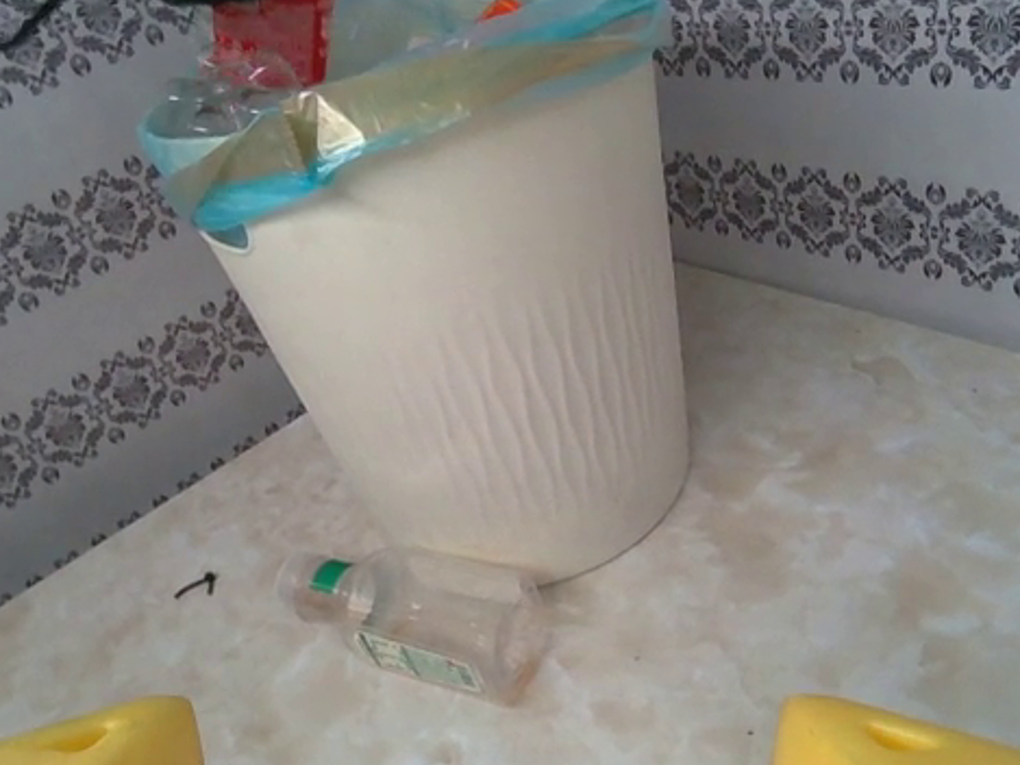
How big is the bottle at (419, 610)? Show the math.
Real size ≈ 16.3 cm
Edges: (280, 571), (544, 646)
Size in the image = √((544 - 280)² + (646 - 571)²) = 274 px
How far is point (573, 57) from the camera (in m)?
0.338
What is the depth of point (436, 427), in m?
0.431
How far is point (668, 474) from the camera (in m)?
0.517
